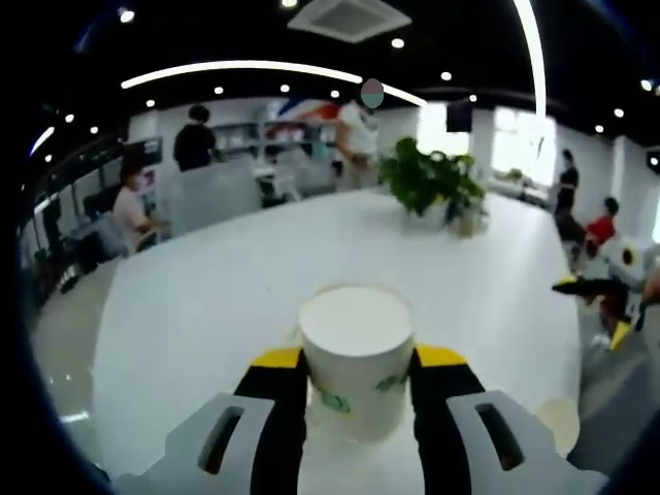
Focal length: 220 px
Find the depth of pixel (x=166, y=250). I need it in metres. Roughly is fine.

I'd estimate 0.59 m.

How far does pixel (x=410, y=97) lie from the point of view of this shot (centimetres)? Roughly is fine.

Its depth is about 427 cm.

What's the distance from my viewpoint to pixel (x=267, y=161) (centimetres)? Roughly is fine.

Estimated at 436 cm.

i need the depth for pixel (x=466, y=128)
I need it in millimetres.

Pixel (x=466, y=128) sits about 1561 mm away.

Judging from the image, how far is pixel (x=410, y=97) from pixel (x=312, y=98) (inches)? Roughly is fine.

Roughly 96 in.

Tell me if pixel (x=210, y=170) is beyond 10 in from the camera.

Yes

